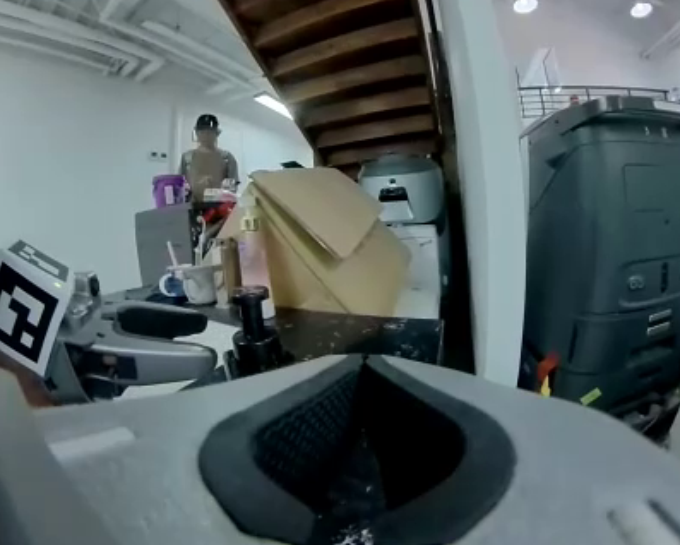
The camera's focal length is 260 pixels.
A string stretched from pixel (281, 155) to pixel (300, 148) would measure 0.46m.
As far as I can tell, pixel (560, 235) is 0.58m from the camera.
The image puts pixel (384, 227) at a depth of 0.87m.
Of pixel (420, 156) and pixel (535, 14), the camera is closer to pixel (420, 156).
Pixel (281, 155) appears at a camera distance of 3.57m.
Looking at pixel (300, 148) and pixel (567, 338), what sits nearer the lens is pixel (567, 338).
